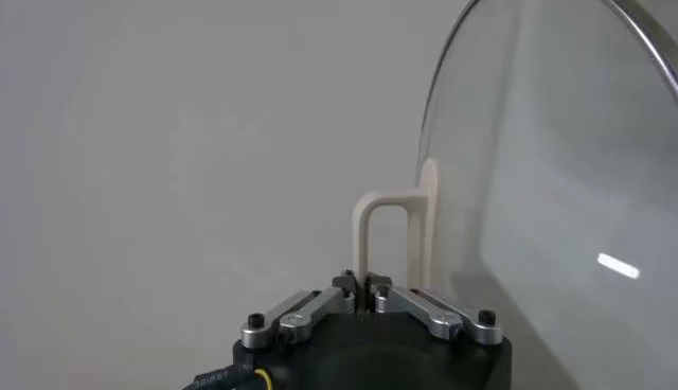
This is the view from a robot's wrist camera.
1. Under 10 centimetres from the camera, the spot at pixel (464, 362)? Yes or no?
no
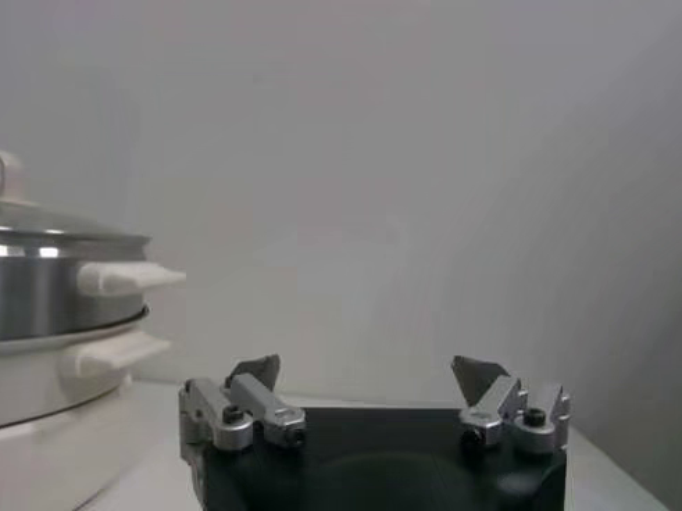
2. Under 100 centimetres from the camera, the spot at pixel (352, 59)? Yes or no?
yes
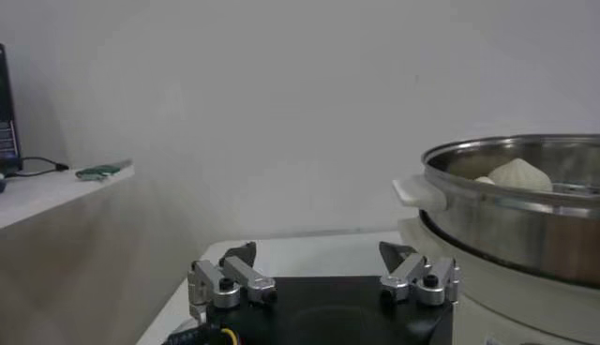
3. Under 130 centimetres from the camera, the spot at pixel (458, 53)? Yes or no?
yes
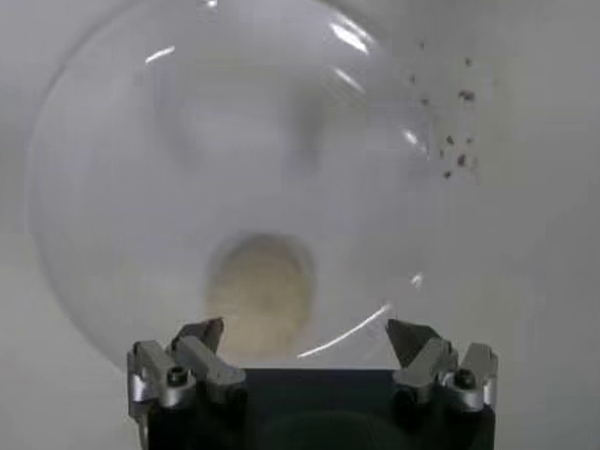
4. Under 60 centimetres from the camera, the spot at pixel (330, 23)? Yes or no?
yes
